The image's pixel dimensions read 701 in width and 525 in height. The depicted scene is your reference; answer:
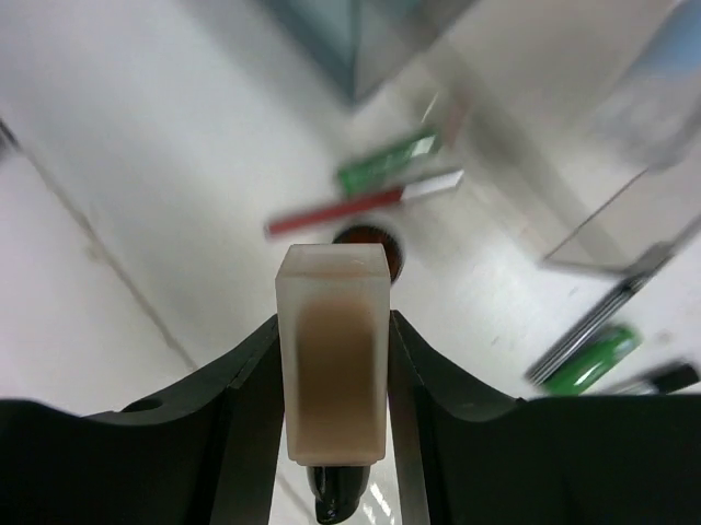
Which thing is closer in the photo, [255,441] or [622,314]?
[255,441]

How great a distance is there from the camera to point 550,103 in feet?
0.941

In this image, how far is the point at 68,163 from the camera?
29.2cm

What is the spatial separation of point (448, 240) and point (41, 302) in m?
0.282

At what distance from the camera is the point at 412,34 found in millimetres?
286

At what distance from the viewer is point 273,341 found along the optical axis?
4.50 inches

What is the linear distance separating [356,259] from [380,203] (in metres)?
0.155

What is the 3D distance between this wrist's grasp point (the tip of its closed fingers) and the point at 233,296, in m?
0.163

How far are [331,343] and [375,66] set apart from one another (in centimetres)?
19.3

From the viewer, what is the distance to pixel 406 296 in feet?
0.959

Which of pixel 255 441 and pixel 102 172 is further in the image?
pixel 102 172

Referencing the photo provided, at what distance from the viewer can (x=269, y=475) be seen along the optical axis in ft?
0.348

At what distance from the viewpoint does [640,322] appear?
0.954 ft

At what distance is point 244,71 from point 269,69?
0.017 meters

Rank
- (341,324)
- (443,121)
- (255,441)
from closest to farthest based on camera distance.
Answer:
(255,441) < (341,324) < (443,121)

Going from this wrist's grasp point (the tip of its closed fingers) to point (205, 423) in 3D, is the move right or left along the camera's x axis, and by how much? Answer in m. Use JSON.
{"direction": "left", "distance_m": 0.017}

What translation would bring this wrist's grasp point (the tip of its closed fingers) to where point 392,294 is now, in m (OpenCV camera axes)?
(0.032, 0.000, 0.143)

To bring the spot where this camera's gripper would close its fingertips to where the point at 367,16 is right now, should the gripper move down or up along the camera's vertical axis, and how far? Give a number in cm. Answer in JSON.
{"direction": "up", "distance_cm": 13.2}

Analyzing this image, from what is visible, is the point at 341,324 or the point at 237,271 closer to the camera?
the point at 341,324

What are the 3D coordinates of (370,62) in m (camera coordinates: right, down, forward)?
(0.010, -0.115, 0.244)

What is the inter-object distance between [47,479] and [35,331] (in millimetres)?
324

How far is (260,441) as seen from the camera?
0.312 ft

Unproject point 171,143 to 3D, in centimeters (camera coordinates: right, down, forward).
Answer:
(-12.2, -8.2, 29.1)

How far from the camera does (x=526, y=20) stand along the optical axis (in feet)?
0.936

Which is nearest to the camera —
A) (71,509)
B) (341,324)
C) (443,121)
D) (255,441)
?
(71,509)

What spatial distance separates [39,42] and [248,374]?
325 millimetres

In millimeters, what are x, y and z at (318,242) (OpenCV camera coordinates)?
(-23, -16, 291)
